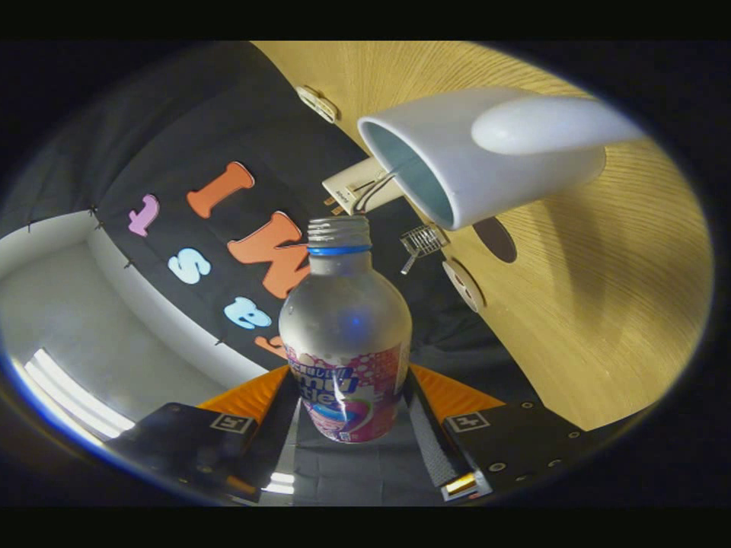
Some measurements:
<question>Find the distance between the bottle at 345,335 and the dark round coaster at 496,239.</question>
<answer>Around 11.5 inches, point to point.</answer>
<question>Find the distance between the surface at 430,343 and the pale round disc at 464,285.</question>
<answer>Around 29.4 inches, point to point.</answer>
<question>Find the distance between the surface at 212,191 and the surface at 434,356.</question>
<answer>Around 51.6 inches, point to point.</answer>
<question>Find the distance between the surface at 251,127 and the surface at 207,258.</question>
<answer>Around 24.5 inches, point to point.</answer>
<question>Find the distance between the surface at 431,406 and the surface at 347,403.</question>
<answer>Around 1.6 inches, point to point.</answer>
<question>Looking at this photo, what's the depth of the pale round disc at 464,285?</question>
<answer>Roughly 23.5 inches.</answer>
